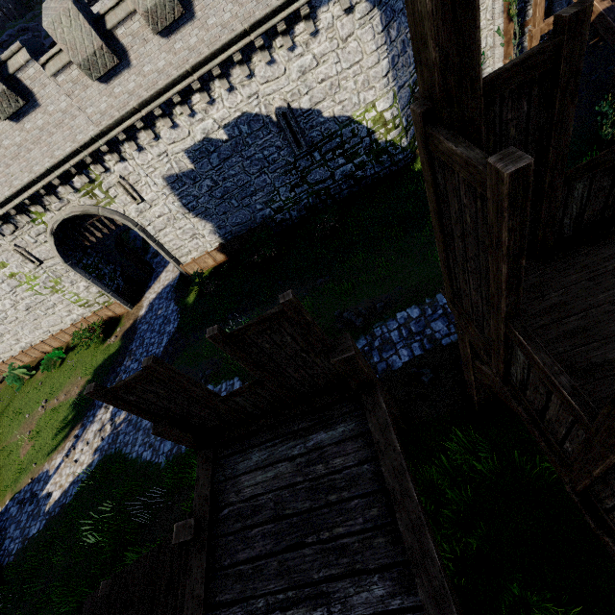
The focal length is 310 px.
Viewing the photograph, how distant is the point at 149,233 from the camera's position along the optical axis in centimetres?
1716

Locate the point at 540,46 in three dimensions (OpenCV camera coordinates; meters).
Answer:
(1.54, -1.73, 2.04)

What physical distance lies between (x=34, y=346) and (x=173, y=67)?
830 inches

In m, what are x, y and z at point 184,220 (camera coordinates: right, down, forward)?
(-6.76, -4.80, 16.97)

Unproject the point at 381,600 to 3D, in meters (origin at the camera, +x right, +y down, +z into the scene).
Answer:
(0.78, 3.12, 3.28)

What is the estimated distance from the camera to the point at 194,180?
15562 millimetres

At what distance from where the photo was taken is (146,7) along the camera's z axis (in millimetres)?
10336

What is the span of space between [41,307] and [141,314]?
6.39m

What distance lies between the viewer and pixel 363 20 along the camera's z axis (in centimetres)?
1221

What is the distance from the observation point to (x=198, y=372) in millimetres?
13258

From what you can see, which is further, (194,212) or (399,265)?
(194,212)

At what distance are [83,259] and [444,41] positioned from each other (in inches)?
886

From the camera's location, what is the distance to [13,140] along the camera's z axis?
1280cm

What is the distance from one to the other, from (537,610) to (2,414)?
2763 cm

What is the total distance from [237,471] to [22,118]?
1629cm

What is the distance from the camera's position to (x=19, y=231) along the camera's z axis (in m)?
16.0

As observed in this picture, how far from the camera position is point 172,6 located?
1051 cm

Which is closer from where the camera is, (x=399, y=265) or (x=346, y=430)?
(x=346, y=430)

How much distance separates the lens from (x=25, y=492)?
1455 centimetres

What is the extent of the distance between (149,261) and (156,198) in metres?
9.49

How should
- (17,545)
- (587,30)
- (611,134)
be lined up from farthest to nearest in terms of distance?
1. (17,545)
2. (611,134)
3. (587,30)

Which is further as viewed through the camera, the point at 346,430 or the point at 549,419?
the point at 346,430

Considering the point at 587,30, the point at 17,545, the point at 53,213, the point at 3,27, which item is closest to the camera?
the point at 587,30
